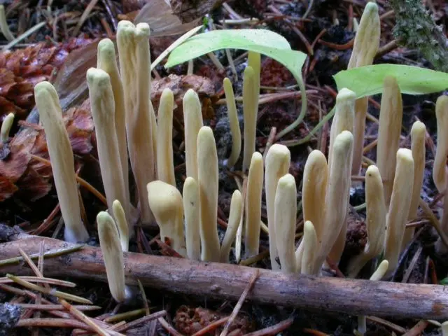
the pale yellow mushroom at (138, 106) z distance from camera: 27.0cm
the spot at pixel (271, 133) depth: 34.0cm
the pale yellow mushroom at (138, 106) → the green leaf at (241, 42) length: 4.7cm
the spot at pixel (435, 48) camera depth: 31.3cm
the spot at pixel (435, 48) → the spot at pixel (271, 133) length: 8.0cm
which farther the spot at pixel (252, 72) vs the spot at pixel (24, 21): the spot at pixel (24, 21)
the green leaf at (241, 42) depth (from camera): 28.1cm
point-to-point distance the spot at pixel (24, 21)–the spot at pixel (252, 72): 16.7cm
